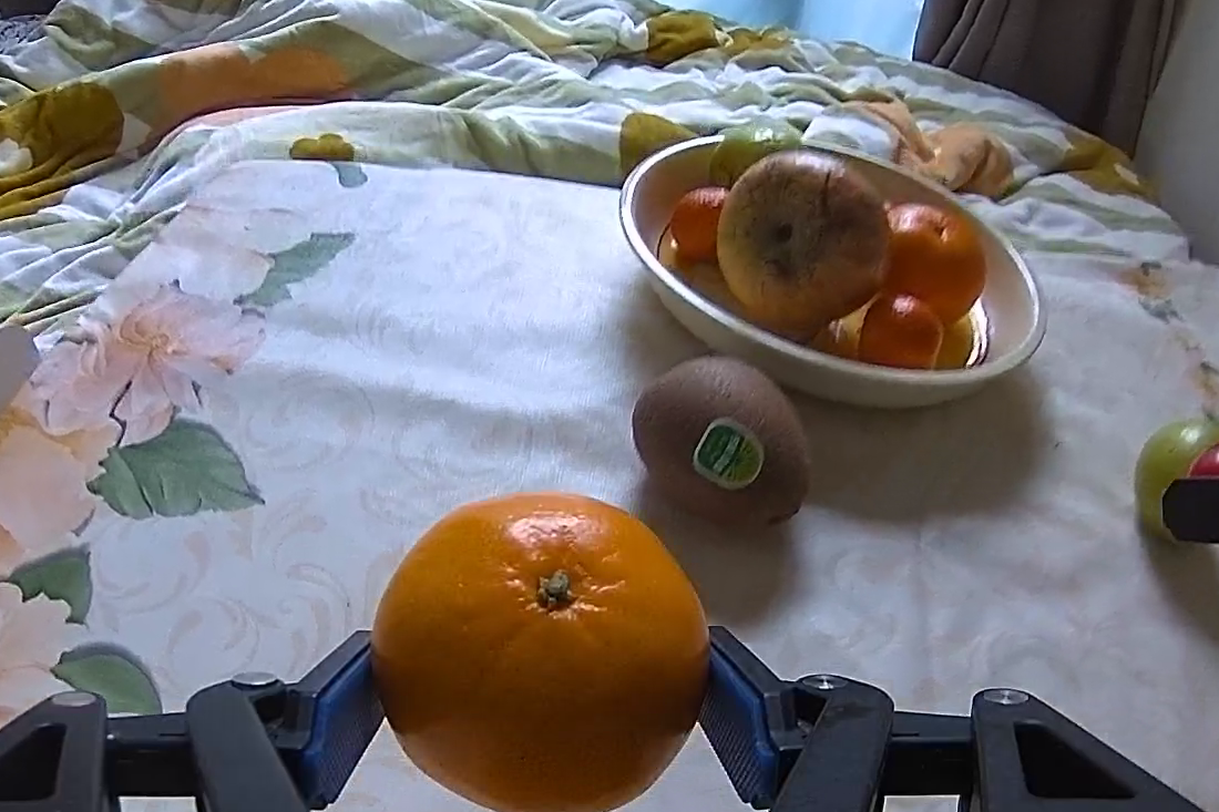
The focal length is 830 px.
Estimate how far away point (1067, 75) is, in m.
1.166
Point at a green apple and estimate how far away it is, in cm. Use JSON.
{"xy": [1171, 452], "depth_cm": 25.3}
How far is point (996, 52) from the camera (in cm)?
118.5
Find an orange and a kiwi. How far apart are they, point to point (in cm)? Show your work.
Orange: at (538, 653), depth ~ 11.3 cm
Kiwi: at (716, 432), depth ~ 24.6 cm
Difference across the image ~ 6.4 cm
Depth difference = 24.6 - 11.3 = 13.3 cm
Distance = sqrt(difference across the image**2 + depth difference**2) = sqrt(6.4**2 + 13.3**2) = 14.8 cm
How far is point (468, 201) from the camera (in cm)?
40.8
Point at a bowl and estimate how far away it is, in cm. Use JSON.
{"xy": [1012, 312], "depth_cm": 32.6}
